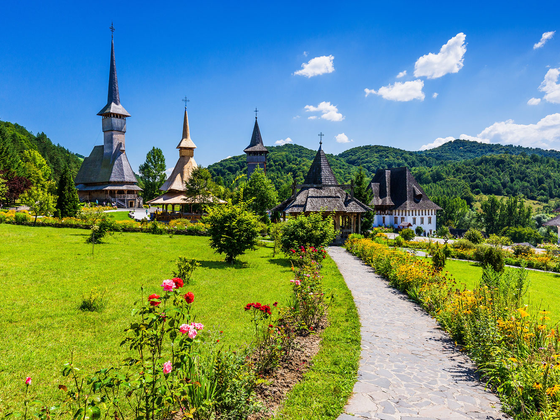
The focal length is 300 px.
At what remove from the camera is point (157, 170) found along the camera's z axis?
4543cm

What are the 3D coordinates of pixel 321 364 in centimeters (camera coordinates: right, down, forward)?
(66, 248, 481)

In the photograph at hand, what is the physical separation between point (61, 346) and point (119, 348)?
918 millimetres

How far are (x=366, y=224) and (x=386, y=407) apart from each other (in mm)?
24645

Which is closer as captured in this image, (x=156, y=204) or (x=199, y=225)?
(x=199, y=225)

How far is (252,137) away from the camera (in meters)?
56.8

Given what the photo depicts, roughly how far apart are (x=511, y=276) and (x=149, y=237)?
57.8 ft

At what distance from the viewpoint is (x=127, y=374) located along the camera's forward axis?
359cm

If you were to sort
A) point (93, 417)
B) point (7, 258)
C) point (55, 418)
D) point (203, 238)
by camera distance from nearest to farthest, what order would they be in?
1. point (93, 417)
2. point (55, 418)
3. point (7, 258)
4. point (203, 238)

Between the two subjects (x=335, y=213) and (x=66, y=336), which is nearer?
(x=66, y=336)

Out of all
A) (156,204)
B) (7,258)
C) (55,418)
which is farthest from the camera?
(156,204)

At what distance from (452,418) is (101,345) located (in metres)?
5.17

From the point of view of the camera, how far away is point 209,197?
26.8 m

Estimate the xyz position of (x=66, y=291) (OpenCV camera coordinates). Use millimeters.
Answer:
(-5229, 2003, 7298)

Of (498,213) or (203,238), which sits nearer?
(203,238)

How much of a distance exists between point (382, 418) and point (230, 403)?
184 centimetres

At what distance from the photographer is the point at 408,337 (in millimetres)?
6102

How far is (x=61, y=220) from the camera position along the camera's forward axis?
20.3 meters

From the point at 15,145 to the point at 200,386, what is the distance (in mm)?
78558

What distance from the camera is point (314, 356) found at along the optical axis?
16.9ft

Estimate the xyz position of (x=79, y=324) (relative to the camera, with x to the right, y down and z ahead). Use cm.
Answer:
(-383, 218, 570)

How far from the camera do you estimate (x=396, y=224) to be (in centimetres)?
4327

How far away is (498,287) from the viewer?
265 inches
